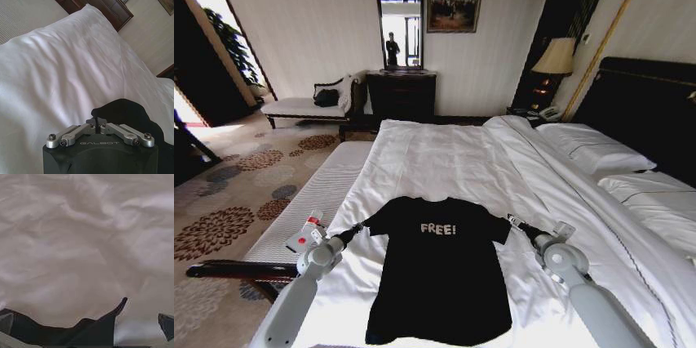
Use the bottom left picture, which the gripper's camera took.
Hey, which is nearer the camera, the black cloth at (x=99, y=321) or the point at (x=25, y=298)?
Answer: Pretty sure it's the black cloth at (x=99, y=321).
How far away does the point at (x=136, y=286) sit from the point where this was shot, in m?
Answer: Estimated at 0.371 m.
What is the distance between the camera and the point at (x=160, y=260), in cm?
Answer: About 38.5 cm from the camera.
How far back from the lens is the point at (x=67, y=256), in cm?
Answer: The point at (x=67, y=256) sits about 46.8 cm away.
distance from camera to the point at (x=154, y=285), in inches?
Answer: It's roughly 14.1 in from the lens.
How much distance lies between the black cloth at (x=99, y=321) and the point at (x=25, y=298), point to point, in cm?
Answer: Approximately 14.5 cm.
